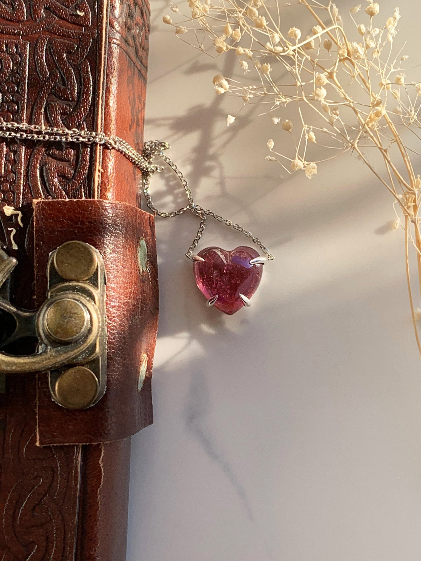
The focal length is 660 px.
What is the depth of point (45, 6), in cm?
12.8
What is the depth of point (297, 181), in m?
0.153
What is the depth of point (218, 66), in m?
0.155
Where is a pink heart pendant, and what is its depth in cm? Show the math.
Position in the image: (228, 276)
Edges: (197, 255), (254, 293)
Size in the image = sqrt((254 - 197)^2 + (293 - 255)^2) = 69 px
True size: about 1.5 cm
Depth = focal length * true size / size in the image = 660 * 1.5 / 69 = 14.3 cm
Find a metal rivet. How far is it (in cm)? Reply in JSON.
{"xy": [76, 387], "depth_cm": 12.0}
